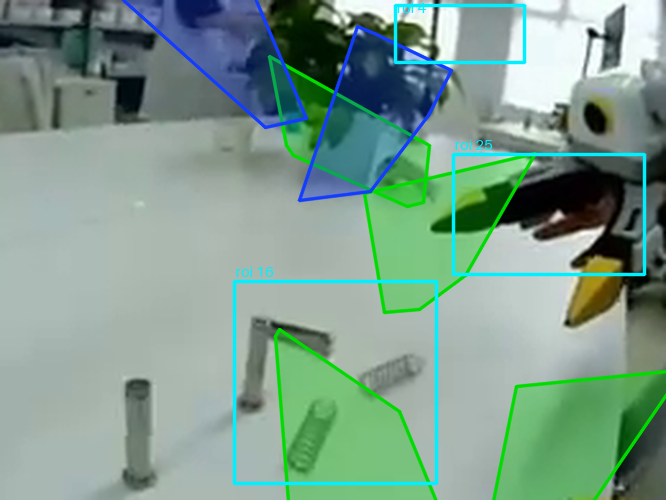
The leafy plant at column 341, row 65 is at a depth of 0.879m.
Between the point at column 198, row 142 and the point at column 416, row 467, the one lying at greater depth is the point at column 198, row 142.
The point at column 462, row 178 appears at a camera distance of 1.205m.
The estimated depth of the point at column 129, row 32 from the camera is 4.525m.
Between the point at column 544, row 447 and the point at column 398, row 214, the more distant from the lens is the point at column 398, row 214.
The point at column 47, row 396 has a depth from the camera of 0.276m.
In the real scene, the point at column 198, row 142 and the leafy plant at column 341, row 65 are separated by 0.422m, point to point.
